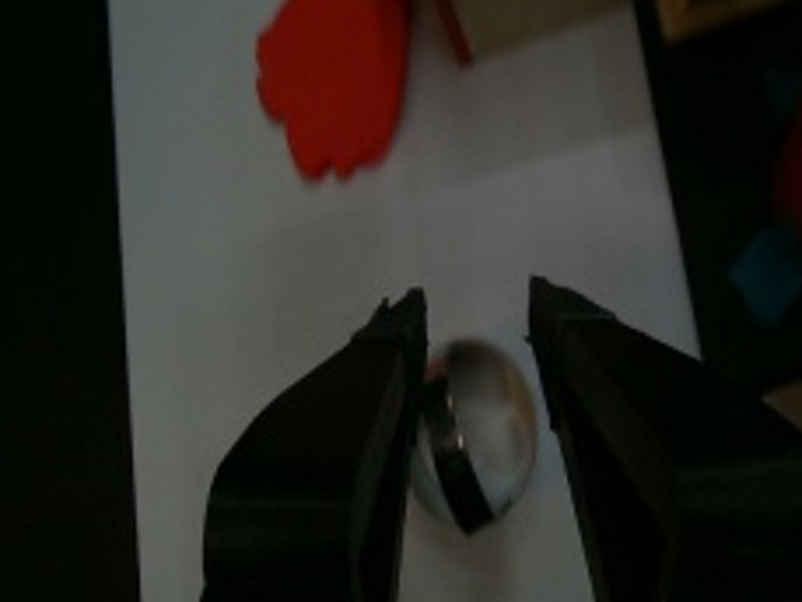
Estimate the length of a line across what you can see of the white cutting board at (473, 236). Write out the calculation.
Physical span ≈ 26.3 cm
Opposite edges: (125, 256), (674, 226)
Span in the image = √((674 - 125)² + (256 - 226)²) = 550 px
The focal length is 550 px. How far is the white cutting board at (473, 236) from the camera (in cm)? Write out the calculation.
Distance = focal length × physical span / span in the image = 550 × 26.3 / 550 = 26.3 cm
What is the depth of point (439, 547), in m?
0.235
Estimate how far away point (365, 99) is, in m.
0.258
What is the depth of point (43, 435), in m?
0.273
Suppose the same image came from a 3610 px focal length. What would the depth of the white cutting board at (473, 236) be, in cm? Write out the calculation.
Distance = focal length × physical span / span in the image = 3610 × 26.3 / 550 = 172.6 cm
